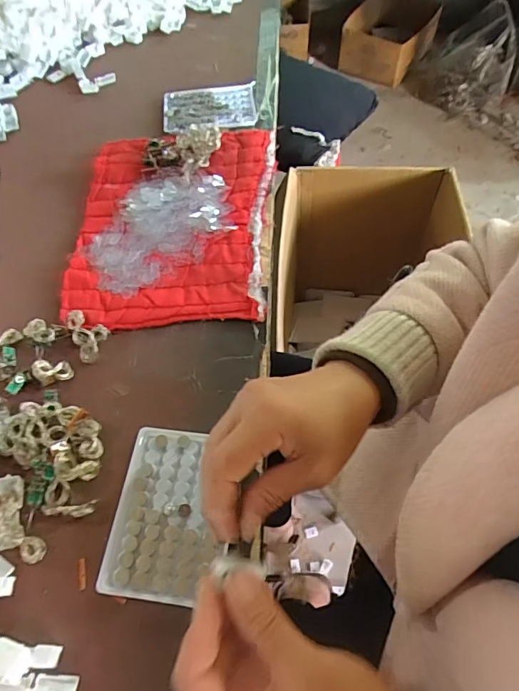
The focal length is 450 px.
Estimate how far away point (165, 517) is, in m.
0.361
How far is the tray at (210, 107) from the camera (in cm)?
64.5
